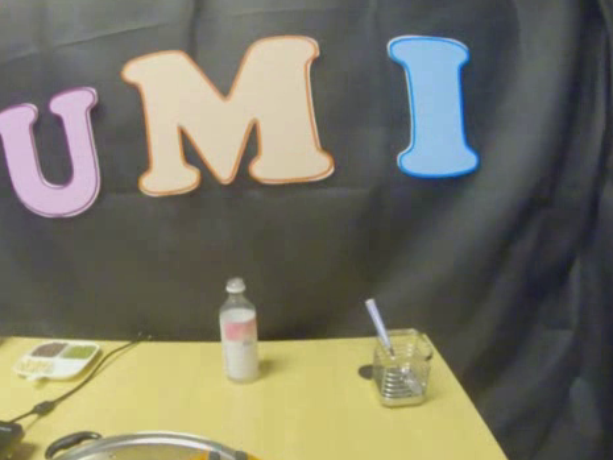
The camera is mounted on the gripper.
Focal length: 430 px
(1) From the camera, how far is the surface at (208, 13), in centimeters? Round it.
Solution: 69
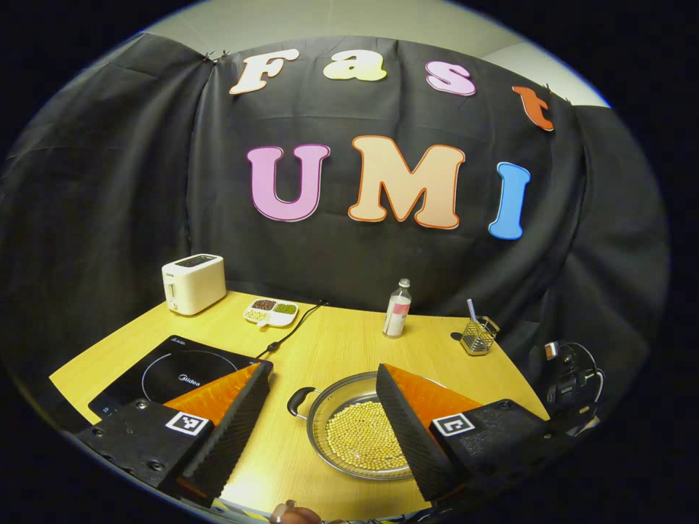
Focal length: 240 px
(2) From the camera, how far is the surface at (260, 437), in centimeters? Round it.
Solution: 25
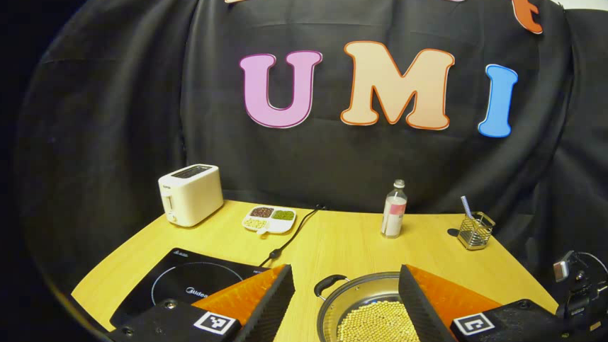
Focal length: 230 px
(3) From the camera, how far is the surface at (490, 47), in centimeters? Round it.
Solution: 46
